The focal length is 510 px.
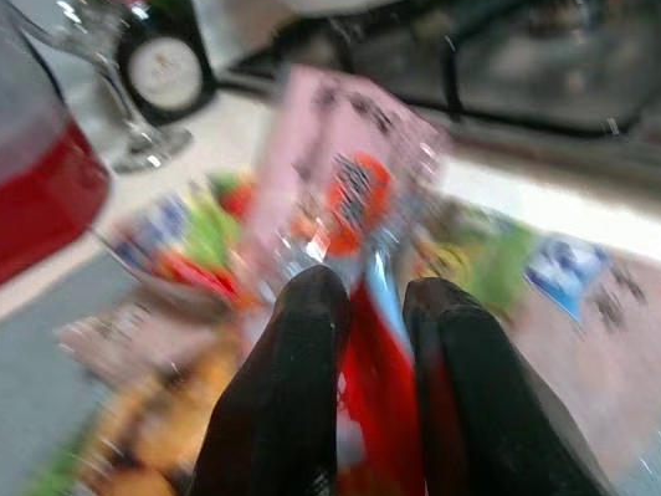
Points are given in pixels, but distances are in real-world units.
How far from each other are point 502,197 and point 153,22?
0.309 metres

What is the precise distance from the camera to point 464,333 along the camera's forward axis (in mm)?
71

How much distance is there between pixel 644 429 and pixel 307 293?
85 mm

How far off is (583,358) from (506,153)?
0.142 m

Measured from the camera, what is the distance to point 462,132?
0.835 feet

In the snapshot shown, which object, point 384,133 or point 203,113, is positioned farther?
point 203,113

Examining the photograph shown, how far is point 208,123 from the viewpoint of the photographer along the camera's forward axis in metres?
0.420

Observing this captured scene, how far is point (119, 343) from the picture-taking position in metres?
0.174

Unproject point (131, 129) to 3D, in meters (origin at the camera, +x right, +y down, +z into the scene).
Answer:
(-0.159, -0.094, 0.399)

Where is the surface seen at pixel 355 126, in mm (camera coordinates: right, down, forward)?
(7, -34, 139)

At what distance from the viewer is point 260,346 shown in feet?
0.238

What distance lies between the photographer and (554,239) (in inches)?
5.81

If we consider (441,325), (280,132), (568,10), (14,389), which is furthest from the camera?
(568,10)

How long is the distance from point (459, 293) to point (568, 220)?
140 mm

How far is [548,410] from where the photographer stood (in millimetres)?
61

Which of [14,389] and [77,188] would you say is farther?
[77,188]

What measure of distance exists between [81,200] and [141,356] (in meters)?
0.210

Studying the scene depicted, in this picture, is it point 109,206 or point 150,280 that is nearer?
point 150,280

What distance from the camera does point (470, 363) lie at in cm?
6.7

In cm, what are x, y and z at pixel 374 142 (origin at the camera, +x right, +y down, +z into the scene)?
(1.1, -2.8, 13.3)

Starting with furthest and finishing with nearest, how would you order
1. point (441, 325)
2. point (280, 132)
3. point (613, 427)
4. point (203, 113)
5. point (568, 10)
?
point (203, 113), point (568, 10), point (280, 132), point (613, 427), point (441, 325)

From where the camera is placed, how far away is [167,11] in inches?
15.67

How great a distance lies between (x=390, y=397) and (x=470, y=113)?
212mm
